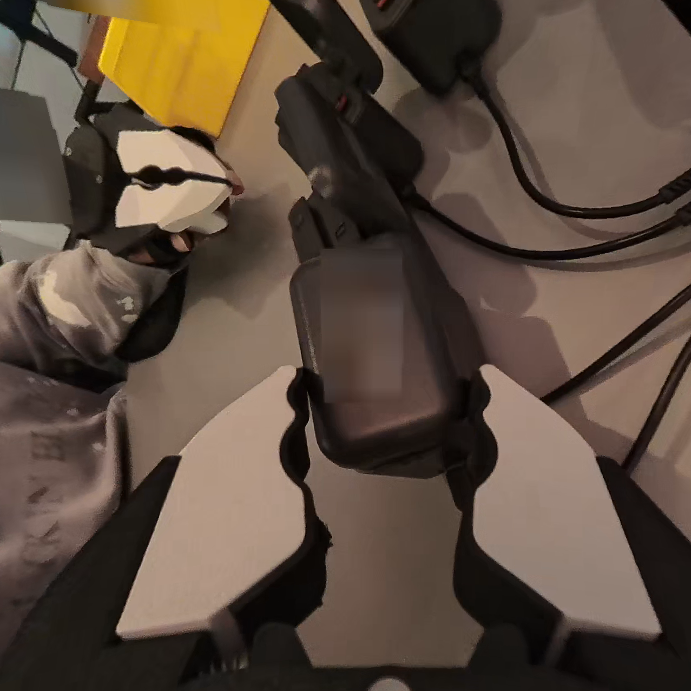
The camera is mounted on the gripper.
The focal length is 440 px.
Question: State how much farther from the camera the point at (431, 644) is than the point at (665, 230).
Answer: 1.4 inches.

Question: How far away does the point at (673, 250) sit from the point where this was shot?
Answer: 5.6 inches.

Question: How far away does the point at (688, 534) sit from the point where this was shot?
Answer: 4.6 inches.

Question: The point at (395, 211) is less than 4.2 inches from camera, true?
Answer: No.

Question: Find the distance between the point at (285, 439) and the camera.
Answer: 3.8 inches.

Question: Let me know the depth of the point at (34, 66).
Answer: 141.0 inches.

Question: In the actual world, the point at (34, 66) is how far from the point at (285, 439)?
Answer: 177.4 inches.

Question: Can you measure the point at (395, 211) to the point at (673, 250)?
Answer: 3.8 inches.

